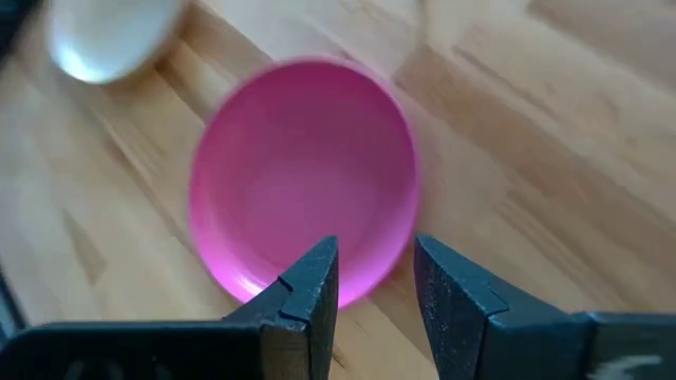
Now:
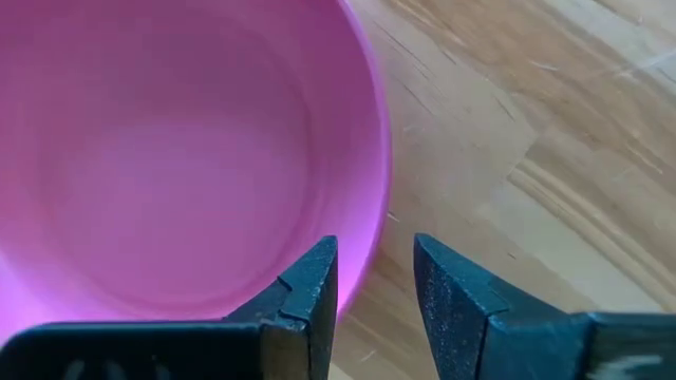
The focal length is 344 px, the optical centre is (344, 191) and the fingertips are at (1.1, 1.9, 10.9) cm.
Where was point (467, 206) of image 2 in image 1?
[469, 226]
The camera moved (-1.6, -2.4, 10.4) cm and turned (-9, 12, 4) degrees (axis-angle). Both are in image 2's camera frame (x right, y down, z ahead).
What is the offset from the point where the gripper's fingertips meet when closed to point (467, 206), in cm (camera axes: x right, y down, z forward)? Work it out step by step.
In image 1: (469, 226)
Lens distortion: small
Without the rotation = (469, 226) rotated by (9, -12, -4) degrees = (392, 165)
Parallax in x = 392 - 467 = -75 px
Pixels from centre = 392 - 344 = 48 px
Depth = (focal length × move right - pixels from centre × move ahead) / parallax = (344 × (-1.6) - 48 × 10.4) / (-75) = (-550.4 - 499.2) / (-75) = -1049.6 / (-75) = 14.0 cm
Right of the camera = (x - centre x) × depth / focal length = (467 - 344) × 14.0 / 344 = 5.0 cm
Down from the camera = (y - centre y) × depth / focal length = (206 - 191) × 14.0 / 344 = 0.6 cm
From the fingertips = (right, down, depth) - fingertips = (5.0, 0.6, 14.0) - (1.1, 1.9, 10.9) = (3.9, -1.3, 3.1) cm
Would the fingertips close on that exact spot? no
